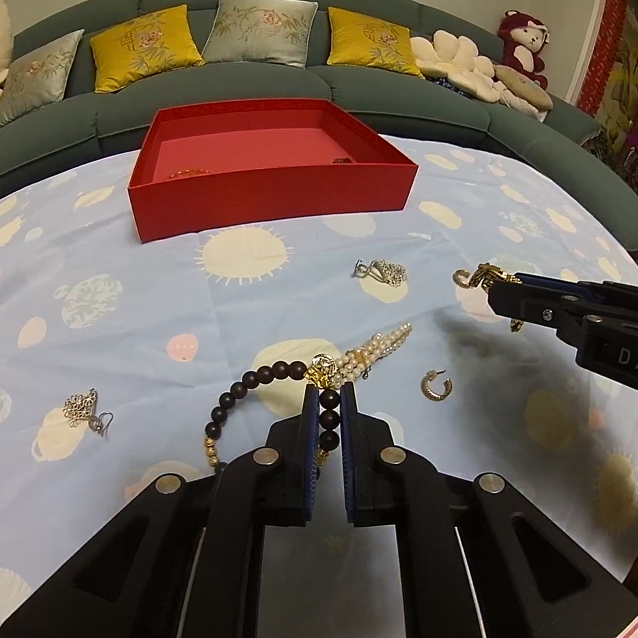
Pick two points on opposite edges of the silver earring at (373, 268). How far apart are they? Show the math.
Actual size ≈ 3.8 cm
Edge pixels: (356, 264), (406, 278)
Size in the image = √((406 − 356)² + (278 − 264)²) = 52 px
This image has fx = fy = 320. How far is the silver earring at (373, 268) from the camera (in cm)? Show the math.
Distance from the camera = focal length × actual size ÷ size in the image = 320 × 3.8 ÷ 52 = 23.4 cm
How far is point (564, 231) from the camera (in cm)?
35.3
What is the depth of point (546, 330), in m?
0.216
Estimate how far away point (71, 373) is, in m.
0.137
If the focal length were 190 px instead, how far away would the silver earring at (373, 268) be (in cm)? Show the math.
Distance from the camera = focal length × actual size ÷ size in the image = 190 × 3.8 ÷ 52 = 13.9 cm
